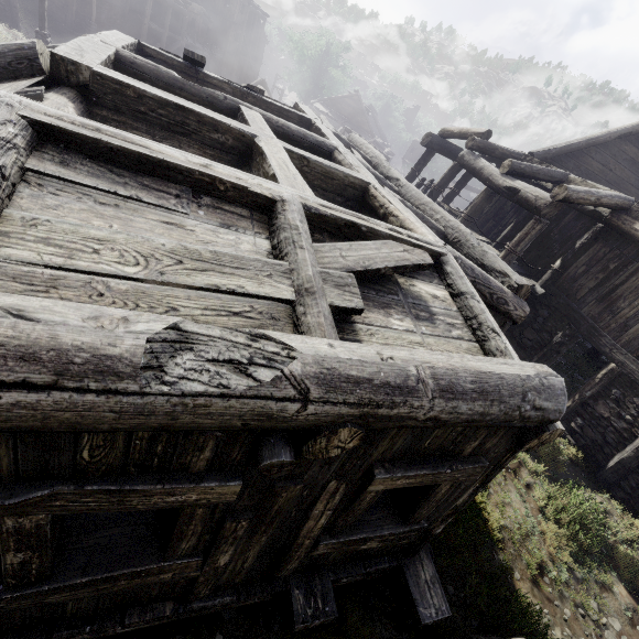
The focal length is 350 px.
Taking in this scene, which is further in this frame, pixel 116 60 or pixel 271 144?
pixel 116 60

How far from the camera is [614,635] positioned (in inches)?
220

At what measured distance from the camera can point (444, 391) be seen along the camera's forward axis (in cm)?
239

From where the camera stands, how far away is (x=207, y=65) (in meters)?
40.1

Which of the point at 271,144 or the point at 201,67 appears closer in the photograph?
the point at 271,144

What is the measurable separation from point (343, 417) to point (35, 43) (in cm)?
545

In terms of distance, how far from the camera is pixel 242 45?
158ft

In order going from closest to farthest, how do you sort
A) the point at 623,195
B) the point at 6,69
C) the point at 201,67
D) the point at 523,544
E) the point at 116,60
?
the point at 6,69 → the point at 116,60 → the point at 523,544 → the point at 201,67 → the point at 623,195

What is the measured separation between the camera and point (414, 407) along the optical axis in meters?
2.29

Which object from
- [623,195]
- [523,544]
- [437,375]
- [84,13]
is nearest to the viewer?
[437,375]

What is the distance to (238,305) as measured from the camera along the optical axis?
2486mm

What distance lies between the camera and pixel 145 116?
4.74 metres

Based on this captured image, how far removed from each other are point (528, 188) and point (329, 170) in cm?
688

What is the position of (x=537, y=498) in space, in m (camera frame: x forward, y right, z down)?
(7.27, 4.51, 3.71)

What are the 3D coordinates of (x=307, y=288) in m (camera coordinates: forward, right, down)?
(2.76, -0.09, -0.25)

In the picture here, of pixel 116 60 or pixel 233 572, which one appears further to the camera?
pixel 116 60

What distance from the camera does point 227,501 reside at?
2.33m

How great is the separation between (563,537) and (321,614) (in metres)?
5.46

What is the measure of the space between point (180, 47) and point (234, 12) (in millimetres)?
10799

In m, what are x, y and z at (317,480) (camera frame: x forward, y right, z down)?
(2.69, -0.01, 1.23)

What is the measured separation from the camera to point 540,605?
5.44 metres

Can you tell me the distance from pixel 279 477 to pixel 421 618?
124 inches

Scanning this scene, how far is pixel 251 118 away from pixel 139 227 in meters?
4.48
